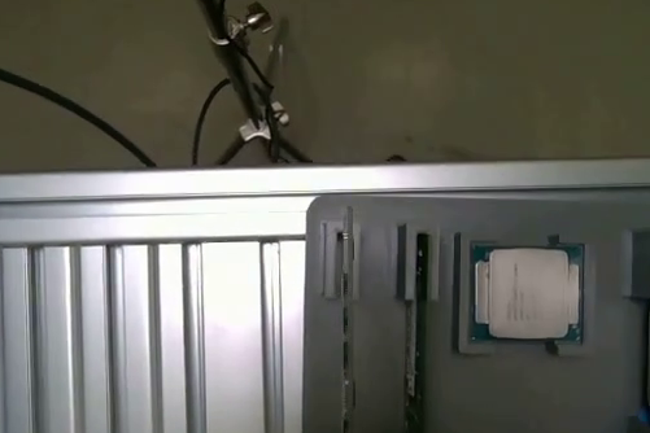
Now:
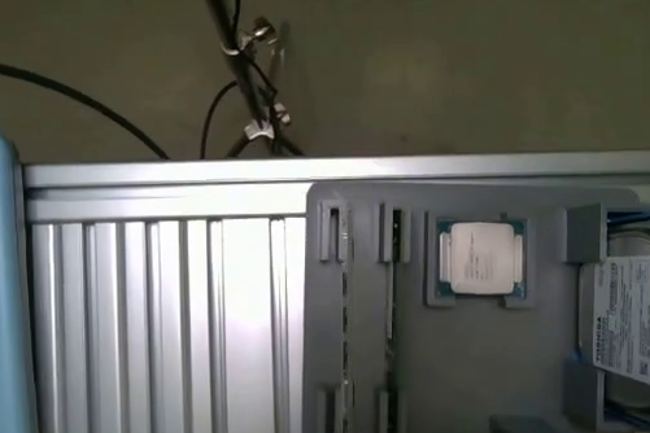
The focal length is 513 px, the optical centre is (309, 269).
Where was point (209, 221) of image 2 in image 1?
[185, 244]
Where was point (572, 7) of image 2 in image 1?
[586, 2]
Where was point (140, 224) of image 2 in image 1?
[100, 249]
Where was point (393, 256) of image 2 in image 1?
[417, 291]
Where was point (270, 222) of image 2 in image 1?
[261, 246]
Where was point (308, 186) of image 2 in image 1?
[309, 201]
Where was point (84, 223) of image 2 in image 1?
[31, 247]
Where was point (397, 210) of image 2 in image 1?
[423, 234]
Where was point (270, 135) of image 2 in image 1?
[267, 136]
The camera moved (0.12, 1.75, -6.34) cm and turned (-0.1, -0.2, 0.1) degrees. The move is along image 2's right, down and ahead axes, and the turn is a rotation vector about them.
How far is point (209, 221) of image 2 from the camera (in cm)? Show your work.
Match in image 1: (185, 244)
Lens distortion: small
Corrected for the turn = (185, 244) rotated by (0.1, 0.2, -0.1) degrees = (187, 243)
Disparity in x = 187 - 209 = -22 px
Pixels from centre = 187 - 309 = -122 px
Depth = (focal length * move right - pixels from centre * move ahead) / disparity = (513 * 0.12 - (-122) * (-6.34)) / (-22) = (61.56 - 773.48) / (-22) = -711.92 / (-22) = 32.4 cm
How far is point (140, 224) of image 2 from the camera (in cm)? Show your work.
Match in image 1: (100, 249)
Lens distortion: small
Corrected for the turn = (100, 249) rotated by (0.1, 0.2, -0.1) degrees = (102, 248)
Disparity in x = 102 - 140 = -38 px
Pixels from centre = 102 - 309 = -207 px
Depth = (focal length * move right - pixels from centre * move ahead) / disparity = (513 * 0.12 - (-207) * (-6.34)) / (-38) = (61.56 - 1312.38) / (-38) = -1250.82 / (-38) = 32.9 cm
